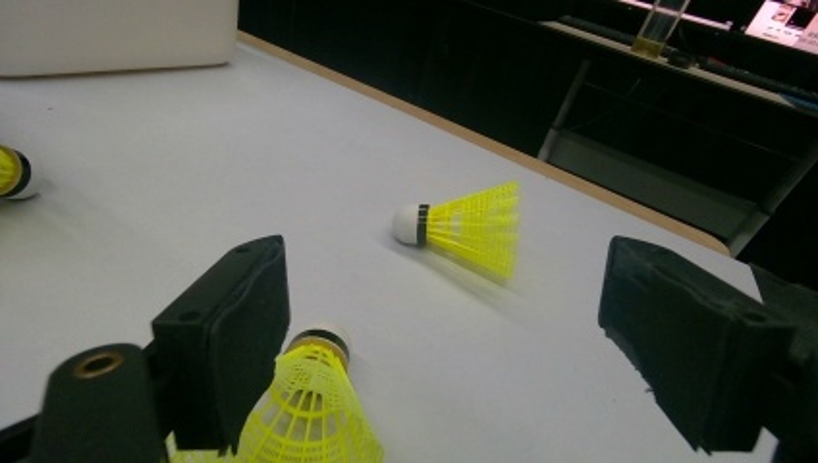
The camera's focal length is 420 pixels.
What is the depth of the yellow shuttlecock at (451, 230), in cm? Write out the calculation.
True span ≈ 7.8 cm
Edges: (394, 230), (516, 230)
Apparent span = 516 - 394 = 122 px
Depth = focal length × true span / apparent span = 420 × 7.8 / 122 = 26.9 cm
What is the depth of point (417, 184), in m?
0.359
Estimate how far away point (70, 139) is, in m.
0.287
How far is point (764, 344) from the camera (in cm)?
6.3
